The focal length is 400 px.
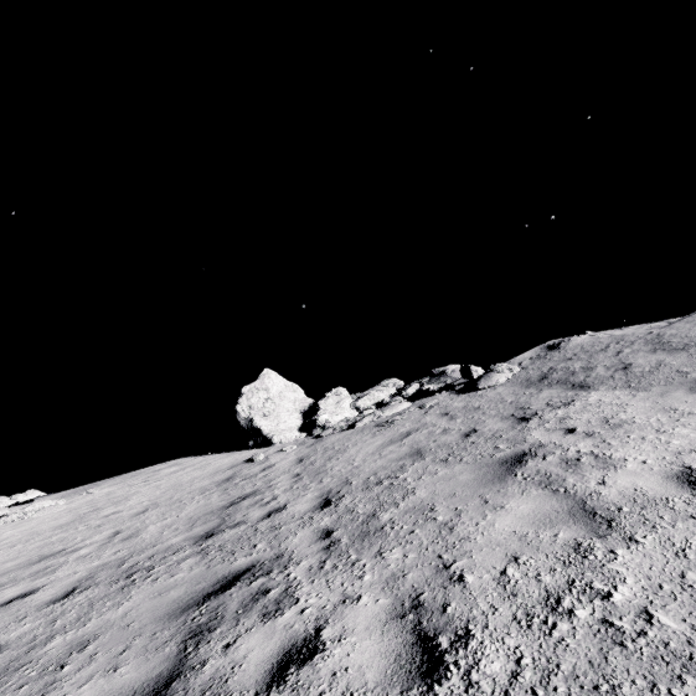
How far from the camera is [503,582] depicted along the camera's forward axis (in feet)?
10.4

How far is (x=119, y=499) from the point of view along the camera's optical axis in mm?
11445

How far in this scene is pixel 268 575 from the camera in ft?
14.7

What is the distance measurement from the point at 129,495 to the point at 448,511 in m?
10.8

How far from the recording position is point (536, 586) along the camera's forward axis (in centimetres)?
304

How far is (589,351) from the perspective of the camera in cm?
1158

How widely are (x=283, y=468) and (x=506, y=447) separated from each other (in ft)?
20.0

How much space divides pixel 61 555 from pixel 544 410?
10.2 meters

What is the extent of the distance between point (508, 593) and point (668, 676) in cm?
109

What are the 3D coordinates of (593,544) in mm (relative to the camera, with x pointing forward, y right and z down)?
(3391, 2079, 1693)

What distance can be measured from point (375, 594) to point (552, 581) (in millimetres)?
1488

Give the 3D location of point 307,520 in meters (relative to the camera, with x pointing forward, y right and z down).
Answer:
(6.06, -0.65, 2.74)

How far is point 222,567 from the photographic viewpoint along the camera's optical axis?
506 centimetres

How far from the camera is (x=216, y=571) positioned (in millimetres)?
4989

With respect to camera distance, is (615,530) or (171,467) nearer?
(615,530)

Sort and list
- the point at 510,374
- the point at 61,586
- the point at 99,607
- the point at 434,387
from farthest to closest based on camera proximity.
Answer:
1. the point at 434,387
2. the point at 510,374
3. the point at 61,586
4. the point at 99,607

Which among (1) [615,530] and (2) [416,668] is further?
(1) [615,530]

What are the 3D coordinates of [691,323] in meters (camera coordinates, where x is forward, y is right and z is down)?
(10.65, 8.79, -0.55)

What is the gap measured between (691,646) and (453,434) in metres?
6.26

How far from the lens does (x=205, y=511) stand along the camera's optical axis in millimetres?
8353

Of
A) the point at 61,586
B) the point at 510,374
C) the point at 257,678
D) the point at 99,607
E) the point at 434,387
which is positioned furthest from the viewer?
the point at 434,387

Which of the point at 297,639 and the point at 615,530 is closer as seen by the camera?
the point at 297,639

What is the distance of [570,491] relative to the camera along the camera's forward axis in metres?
4.41
